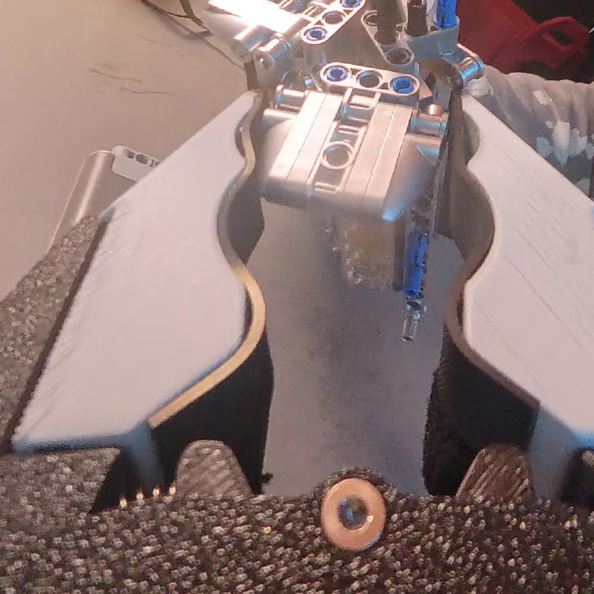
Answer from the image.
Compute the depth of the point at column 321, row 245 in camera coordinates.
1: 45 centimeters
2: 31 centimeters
2
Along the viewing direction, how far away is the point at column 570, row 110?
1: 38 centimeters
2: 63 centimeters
1
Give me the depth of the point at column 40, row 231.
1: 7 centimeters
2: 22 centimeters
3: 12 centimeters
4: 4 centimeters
2
